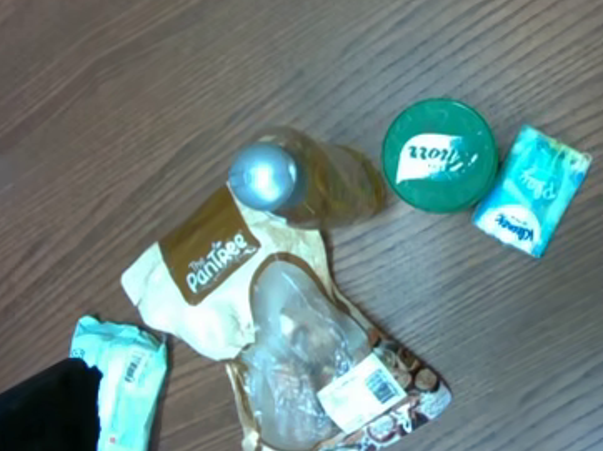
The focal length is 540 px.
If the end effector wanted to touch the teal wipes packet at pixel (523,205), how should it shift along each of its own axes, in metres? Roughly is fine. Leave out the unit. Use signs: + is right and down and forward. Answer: [0.09, 0.08, 0.24]
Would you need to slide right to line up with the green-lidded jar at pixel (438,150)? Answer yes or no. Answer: yes
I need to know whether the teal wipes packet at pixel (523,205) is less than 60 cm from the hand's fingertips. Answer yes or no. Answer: yes
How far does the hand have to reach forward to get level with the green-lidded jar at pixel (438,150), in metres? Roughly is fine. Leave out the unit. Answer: 0.21
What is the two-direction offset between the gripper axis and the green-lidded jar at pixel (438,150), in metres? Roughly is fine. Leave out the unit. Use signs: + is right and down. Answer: [0.03, 0.03]
